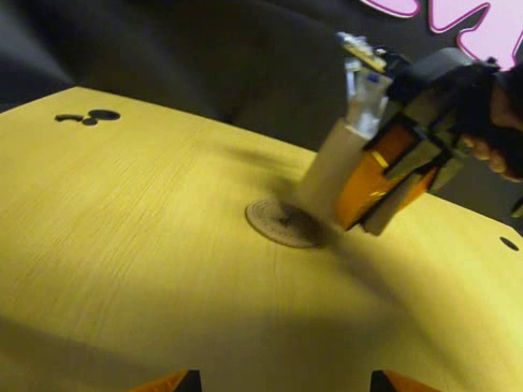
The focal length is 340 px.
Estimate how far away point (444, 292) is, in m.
0.373
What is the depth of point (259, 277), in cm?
27.9
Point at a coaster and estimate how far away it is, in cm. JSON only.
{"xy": [279, 221], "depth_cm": 36.9}
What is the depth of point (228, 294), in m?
0.248
